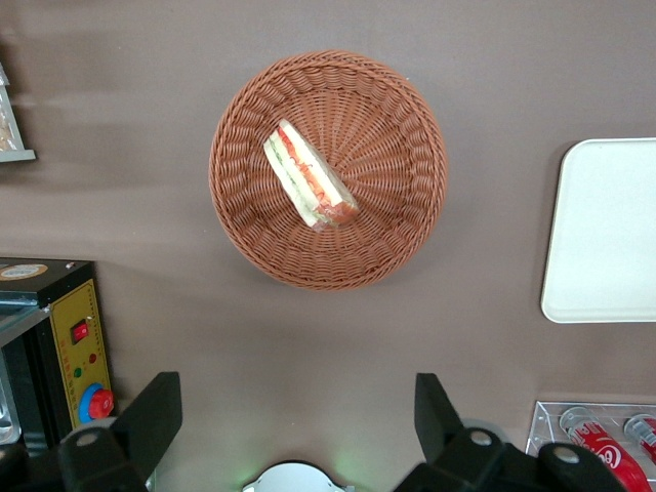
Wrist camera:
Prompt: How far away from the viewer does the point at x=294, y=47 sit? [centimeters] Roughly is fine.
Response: 50cm

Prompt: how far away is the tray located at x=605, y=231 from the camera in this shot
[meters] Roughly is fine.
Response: 0.55m

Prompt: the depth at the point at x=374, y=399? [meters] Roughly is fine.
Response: 0.65m

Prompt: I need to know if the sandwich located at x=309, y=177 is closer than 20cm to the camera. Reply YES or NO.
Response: NO

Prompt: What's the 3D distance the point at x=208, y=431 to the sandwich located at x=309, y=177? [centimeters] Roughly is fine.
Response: 49cm

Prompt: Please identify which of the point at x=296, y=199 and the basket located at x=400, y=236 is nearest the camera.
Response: The point at x=296, y=199

